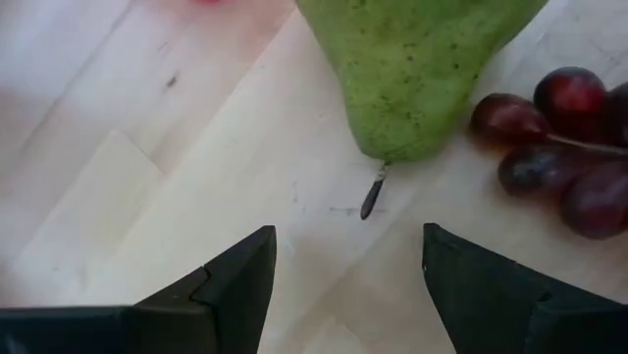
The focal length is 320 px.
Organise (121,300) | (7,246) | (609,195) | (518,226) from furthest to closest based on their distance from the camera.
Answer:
1. (7,246)
2. (121,300)
3. (518,226)
4. (609,195)

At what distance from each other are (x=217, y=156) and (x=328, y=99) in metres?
0.053

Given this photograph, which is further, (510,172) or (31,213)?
(31,213)

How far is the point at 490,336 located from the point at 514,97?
70 mm

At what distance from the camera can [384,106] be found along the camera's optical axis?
0.092 metres

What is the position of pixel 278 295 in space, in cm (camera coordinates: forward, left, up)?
(11.9, 1.4, -4.3)

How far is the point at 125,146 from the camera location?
0.150 m

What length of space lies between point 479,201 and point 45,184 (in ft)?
0.652

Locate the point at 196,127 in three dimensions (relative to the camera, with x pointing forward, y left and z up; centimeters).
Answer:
(14.2, 5.4, 2.4)

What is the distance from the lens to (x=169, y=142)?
5.68 inches

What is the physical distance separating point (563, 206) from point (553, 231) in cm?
1.5

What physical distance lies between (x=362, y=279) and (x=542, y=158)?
68mm

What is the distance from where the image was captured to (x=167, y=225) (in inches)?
5.37

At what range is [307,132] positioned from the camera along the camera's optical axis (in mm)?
129

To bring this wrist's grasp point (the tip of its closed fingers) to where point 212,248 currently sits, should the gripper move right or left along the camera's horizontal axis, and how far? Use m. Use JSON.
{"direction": "left", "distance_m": 0.053}

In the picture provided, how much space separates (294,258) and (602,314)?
0.090 meters

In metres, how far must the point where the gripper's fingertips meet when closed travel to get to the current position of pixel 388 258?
0.017

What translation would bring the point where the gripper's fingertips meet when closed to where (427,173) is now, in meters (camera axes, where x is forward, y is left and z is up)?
(0.005, -0.030, 0.022)

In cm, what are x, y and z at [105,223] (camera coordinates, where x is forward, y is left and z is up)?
(14.5, 9.7, -2.0)

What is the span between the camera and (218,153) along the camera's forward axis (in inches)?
5.39

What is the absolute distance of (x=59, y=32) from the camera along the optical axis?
7.03 inches

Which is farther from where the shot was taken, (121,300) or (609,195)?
(121,300)

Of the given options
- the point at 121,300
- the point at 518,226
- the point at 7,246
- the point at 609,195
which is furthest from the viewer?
the point at 7,246

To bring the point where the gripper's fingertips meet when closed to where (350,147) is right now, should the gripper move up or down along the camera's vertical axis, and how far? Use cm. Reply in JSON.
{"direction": "up", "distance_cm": 3.2}

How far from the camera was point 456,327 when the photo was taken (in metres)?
0.083

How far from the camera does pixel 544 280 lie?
6.6 centimetres

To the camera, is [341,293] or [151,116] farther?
[151,116]
